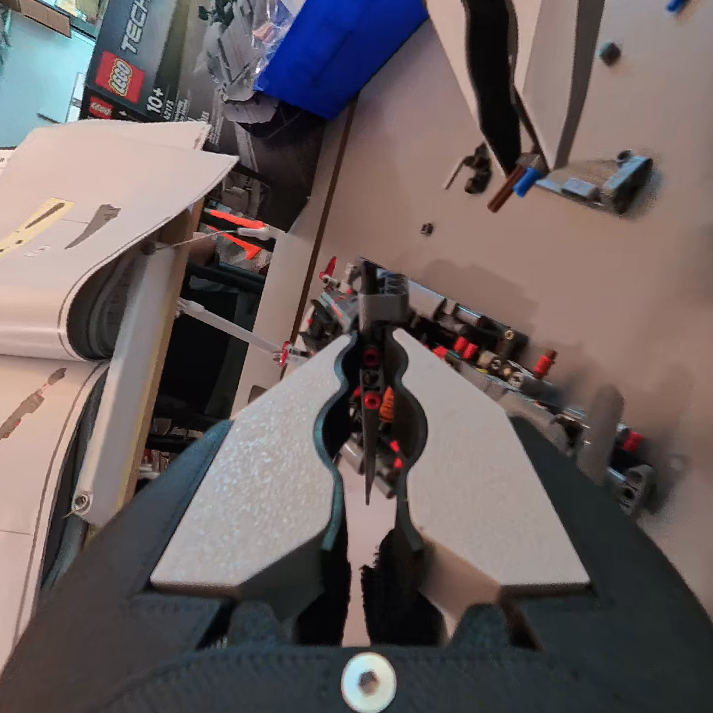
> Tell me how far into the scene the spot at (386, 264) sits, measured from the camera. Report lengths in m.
0.391
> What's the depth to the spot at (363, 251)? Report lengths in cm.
43.3
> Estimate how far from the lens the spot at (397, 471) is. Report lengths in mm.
259
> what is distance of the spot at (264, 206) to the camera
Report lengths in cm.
60.7
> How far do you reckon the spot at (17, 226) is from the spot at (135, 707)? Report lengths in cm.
45.6
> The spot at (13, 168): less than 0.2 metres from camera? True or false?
false
